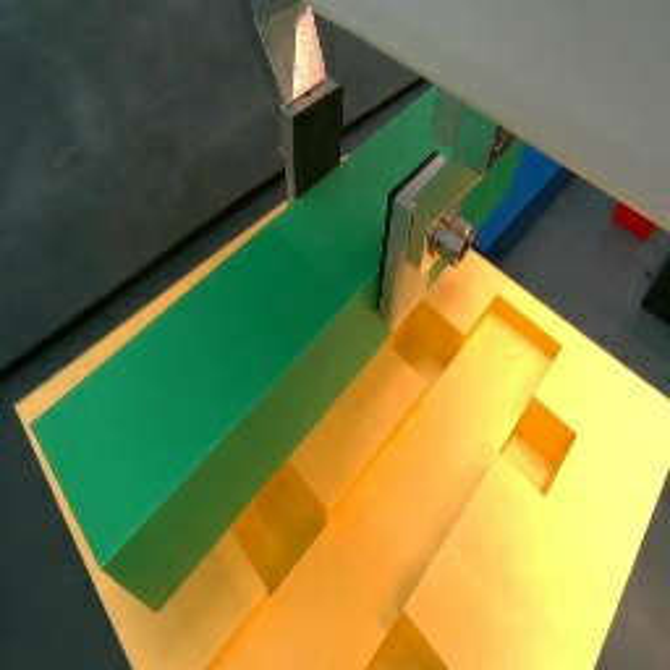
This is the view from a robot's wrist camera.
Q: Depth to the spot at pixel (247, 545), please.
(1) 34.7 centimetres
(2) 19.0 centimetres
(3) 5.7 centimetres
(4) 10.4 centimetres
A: 2
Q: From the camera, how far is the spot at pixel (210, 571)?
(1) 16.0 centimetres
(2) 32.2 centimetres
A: 1
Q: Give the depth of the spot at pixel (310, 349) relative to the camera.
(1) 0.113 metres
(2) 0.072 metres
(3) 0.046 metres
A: 1
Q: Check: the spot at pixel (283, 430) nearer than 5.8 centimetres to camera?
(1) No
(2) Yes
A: 1
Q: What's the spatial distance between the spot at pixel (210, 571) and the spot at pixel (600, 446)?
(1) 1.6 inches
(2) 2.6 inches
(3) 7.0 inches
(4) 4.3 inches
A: 3
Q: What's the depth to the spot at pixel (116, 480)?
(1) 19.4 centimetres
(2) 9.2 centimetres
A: 2
